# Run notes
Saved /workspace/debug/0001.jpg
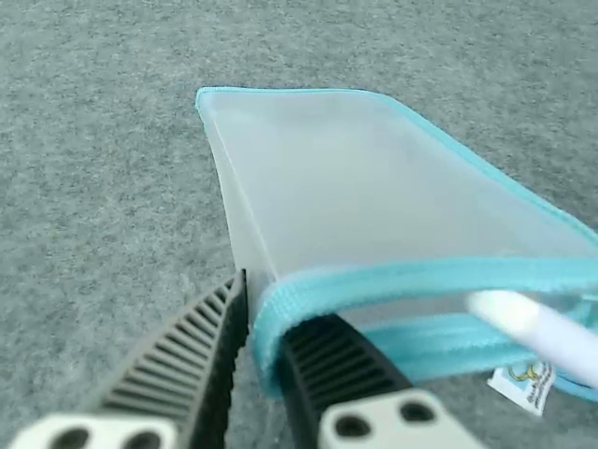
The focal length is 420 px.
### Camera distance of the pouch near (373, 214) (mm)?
194

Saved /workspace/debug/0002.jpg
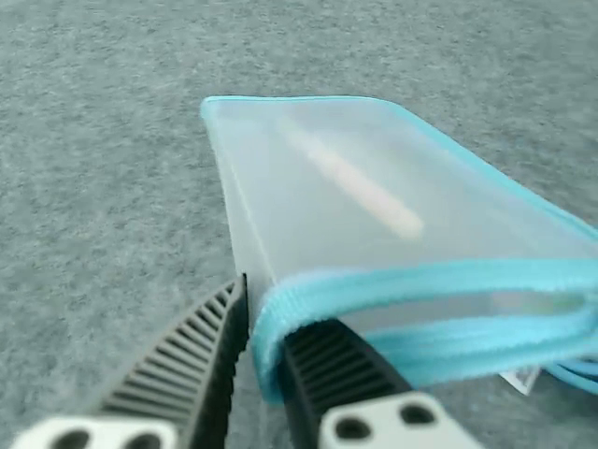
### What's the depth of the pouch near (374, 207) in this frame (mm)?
201

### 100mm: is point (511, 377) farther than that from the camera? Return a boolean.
true

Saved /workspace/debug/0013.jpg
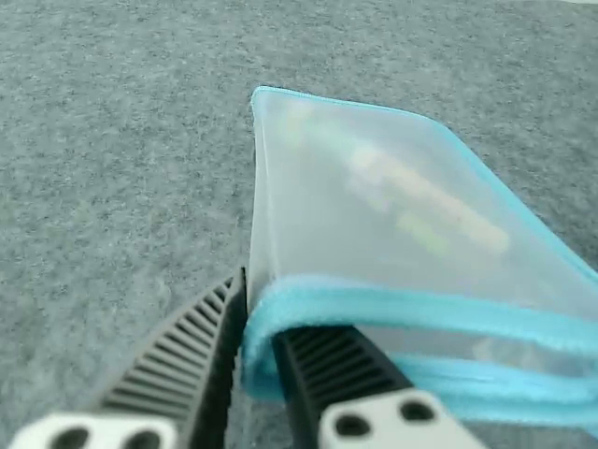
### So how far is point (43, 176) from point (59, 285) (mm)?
70

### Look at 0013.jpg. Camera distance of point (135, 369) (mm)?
89

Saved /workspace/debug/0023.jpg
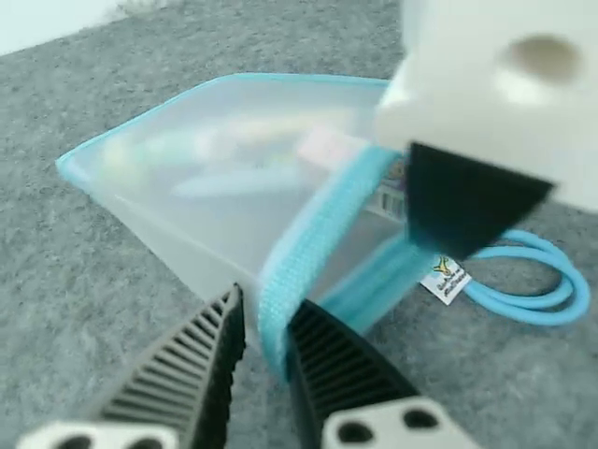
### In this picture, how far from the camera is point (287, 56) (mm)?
310

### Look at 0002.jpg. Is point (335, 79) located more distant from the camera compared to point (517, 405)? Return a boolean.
true

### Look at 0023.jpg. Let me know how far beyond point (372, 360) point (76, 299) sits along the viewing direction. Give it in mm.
115

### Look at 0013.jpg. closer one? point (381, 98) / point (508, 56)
point (381, 98)

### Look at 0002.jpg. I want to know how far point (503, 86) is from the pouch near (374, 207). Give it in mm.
186

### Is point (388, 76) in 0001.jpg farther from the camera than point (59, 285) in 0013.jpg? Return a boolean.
true

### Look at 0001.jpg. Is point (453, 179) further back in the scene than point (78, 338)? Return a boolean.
true

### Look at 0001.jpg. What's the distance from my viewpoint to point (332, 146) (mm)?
228

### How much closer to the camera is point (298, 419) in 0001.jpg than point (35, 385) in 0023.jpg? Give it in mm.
97

